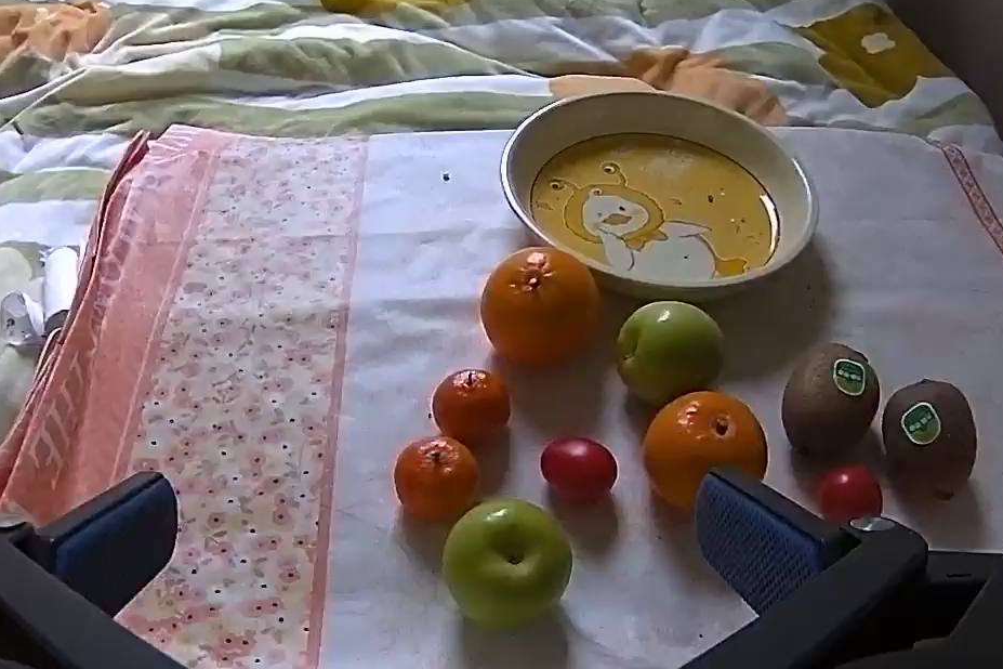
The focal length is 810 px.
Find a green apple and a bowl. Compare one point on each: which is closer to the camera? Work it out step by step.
Green apple: at (504, 556), depth ≈ 29.9 cm
Bowl: at (558, 127), depth ≈ 53.5 cm
Comparison: 29.9 < 53.5
Answer: green apple
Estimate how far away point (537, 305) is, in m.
0.393
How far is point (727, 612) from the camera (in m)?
0.315
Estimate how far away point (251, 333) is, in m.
0.446
